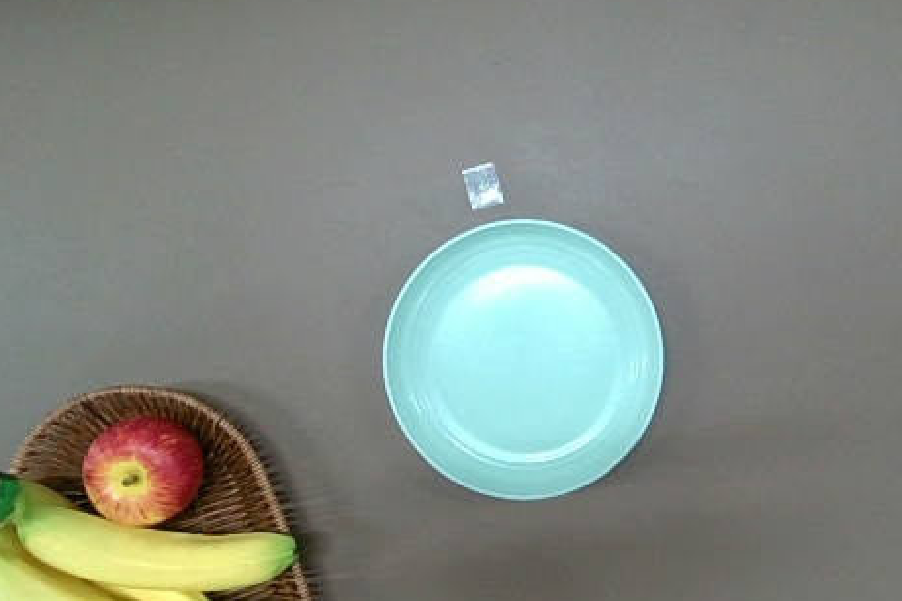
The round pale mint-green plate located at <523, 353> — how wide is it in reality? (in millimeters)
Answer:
~196mm
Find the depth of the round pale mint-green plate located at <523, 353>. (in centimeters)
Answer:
~55cm
